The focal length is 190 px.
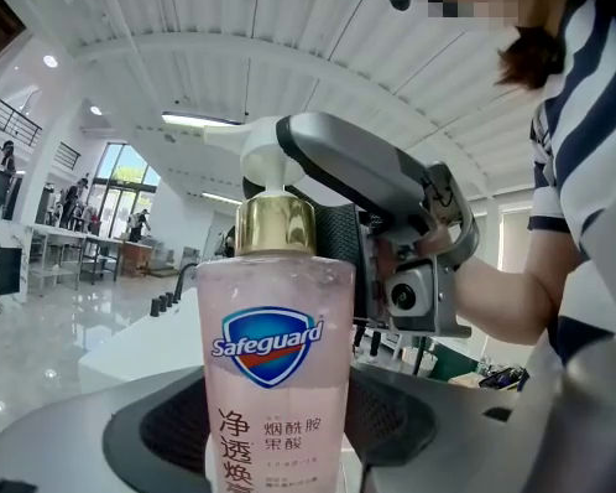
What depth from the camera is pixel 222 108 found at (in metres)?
2.126

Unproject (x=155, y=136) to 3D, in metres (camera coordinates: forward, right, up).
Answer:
(2.609, -2.746, 2.204)

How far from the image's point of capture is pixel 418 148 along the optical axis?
2248 millimetres

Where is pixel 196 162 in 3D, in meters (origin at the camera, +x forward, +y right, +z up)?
(3.636, -2.438, 1.975)

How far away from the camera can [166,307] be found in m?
0.764

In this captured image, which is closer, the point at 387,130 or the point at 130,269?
the point at 387,130

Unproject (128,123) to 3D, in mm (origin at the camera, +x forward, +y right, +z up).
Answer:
(2037, -2901, 2271)

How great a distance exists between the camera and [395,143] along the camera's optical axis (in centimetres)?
230.8

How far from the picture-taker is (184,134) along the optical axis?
264.2 centimetres

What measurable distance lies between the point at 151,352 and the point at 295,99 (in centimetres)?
259.7

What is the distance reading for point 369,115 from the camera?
6.526 feet

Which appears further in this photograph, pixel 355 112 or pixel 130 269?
pixel 130 269

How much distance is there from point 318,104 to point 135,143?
3.429 meters

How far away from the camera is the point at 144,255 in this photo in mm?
3308

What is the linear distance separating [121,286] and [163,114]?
2787 mm

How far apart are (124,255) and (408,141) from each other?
5.456 m

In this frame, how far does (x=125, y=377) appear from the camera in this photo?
0.265m

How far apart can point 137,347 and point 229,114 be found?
293.2 centimetres

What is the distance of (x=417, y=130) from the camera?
78.29 inches

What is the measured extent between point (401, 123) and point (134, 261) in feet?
17.253
